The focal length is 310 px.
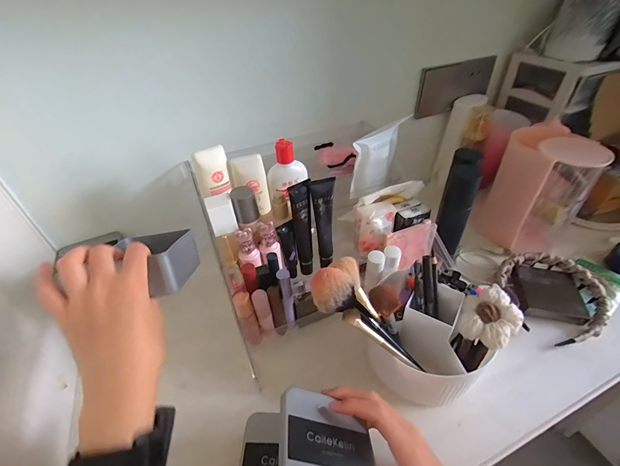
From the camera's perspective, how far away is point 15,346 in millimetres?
323

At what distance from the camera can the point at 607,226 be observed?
22.79 inches

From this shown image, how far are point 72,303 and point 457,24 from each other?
37.12 inches

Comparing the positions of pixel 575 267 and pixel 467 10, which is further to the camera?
pixel 467 10

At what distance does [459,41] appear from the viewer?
80.6cm

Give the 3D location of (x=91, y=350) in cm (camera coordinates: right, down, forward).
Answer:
(-16.4, 8.8, 23.6)

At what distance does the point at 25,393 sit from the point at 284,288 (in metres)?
0.281

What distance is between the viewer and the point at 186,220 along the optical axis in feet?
1.763

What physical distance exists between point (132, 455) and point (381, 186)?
1.414 ft

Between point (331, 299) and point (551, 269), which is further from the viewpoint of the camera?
point (551, 269)

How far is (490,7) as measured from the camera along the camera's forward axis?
65.0cm

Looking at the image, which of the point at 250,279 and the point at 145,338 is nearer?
the point at 145,338

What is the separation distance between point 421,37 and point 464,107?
434mm

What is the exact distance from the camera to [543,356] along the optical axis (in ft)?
1.344

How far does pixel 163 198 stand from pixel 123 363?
329mm

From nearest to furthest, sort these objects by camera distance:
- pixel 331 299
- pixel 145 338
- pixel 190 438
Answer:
pixel 145 338 < pixel 331 299 < pixel 190 438

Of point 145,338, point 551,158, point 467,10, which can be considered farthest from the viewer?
point 467,10

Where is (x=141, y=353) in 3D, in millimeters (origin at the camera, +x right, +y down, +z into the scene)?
(-136, 96, 252)

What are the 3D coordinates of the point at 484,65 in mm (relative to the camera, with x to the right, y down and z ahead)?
(327, -314, 588)

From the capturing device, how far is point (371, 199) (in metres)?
0.447

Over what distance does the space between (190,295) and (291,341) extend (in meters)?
0.206

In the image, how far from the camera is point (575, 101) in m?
0.541

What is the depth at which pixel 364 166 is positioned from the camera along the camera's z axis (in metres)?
0.466
